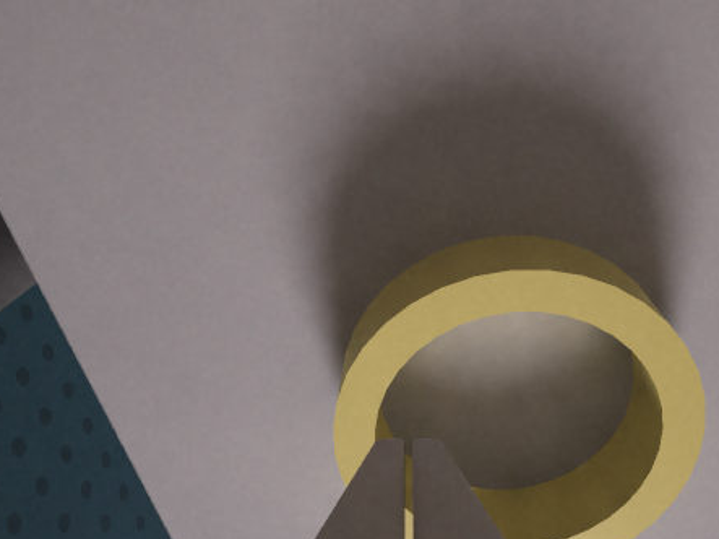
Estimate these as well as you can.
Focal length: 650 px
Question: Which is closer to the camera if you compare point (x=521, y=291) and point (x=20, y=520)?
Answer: Point (x=521, y=291).

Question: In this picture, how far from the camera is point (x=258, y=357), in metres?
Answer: 0.194 m.

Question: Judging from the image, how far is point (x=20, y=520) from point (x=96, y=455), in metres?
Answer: 0.081 m.

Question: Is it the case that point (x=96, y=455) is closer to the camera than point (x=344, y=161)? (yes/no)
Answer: No.

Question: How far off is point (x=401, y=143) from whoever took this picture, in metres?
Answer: 0.166 m.

